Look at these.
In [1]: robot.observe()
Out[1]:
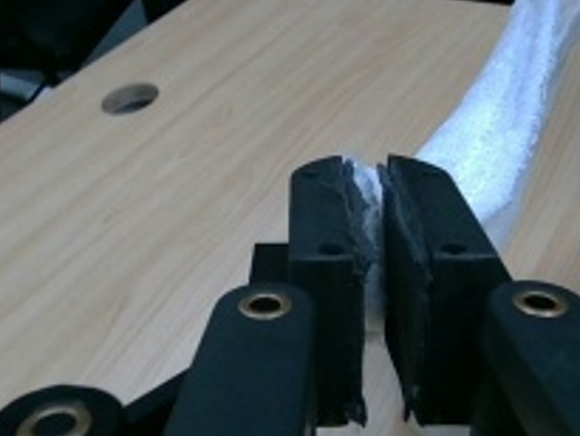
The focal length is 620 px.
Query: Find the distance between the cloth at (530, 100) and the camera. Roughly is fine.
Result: around 15cm
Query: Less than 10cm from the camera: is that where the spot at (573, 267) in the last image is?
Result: no
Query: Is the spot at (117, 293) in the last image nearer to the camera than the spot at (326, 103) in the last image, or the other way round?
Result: the spot at (117, 293) in the last image
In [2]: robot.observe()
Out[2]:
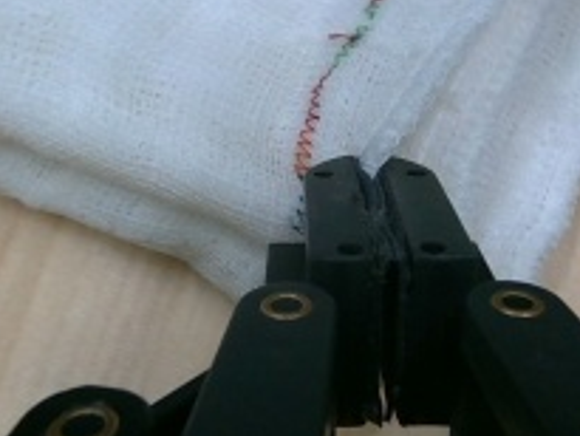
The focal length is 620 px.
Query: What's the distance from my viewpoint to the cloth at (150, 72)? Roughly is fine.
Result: around 12cm
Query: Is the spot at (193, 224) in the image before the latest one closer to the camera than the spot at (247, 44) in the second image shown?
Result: no
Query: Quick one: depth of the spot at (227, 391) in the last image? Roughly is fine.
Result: around 6cm
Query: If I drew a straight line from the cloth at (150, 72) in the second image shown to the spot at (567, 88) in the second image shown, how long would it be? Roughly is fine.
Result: around 9cm
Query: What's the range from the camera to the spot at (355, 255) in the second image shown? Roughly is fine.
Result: around 8cm
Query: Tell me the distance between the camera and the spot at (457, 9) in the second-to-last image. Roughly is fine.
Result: around 56cm
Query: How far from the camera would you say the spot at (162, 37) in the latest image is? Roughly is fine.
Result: around 12cm
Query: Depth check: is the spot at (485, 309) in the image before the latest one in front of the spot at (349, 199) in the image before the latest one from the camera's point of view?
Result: yes
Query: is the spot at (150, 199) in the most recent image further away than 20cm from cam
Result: no
